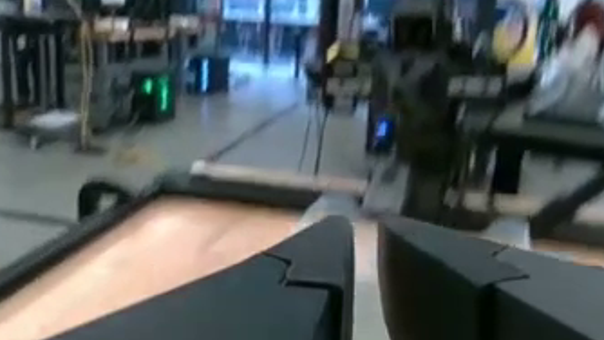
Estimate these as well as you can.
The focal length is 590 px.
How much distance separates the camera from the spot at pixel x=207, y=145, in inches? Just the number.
161.2
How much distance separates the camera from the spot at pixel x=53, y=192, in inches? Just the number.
122.5
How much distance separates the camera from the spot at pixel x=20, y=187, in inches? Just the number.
123.8
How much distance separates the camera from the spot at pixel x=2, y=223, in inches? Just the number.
106.2
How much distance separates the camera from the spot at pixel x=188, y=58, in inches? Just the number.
189.6
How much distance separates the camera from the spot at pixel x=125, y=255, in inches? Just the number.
24.6
